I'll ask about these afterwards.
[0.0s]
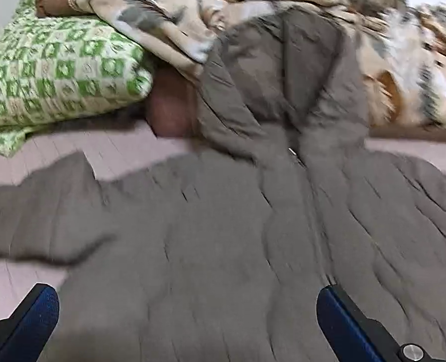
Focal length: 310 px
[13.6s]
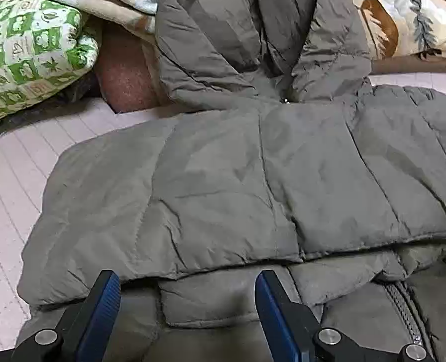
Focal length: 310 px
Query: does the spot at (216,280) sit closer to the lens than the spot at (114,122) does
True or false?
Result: True
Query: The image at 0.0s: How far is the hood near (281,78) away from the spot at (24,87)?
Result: The distance separating the hood near (281,78) and the spot at (24,87) is roughly 48.8 centimeters.
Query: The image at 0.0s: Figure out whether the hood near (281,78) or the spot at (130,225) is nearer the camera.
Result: Of the spot at (130,225) and the hood near (281,78), the shallower in depth is the spot at (130,225).
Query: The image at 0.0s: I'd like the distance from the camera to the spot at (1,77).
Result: The depth of the spot at (1,77) is 49.7 centimeters.
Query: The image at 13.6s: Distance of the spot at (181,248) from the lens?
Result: The spot at (181,248) sits 15.0 centimeters from the camera.
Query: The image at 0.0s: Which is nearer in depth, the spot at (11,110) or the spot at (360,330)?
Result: Between the spot at (360,330) and the spot at (11,110), the nearer to the camera turns out to be the spot at (360,330).
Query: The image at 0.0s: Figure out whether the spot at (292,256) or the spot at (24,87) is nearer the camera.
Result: Depth-wise, of the spot at (24,87) and the spot at (292,256), the nearer is the spot at (292,256).
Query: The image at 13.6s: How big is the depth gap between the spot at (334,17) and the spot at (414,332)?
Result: Along the optical axis, the spot at (334,17) lies beyond the spot at (414,332) by 19.9 centimeters.
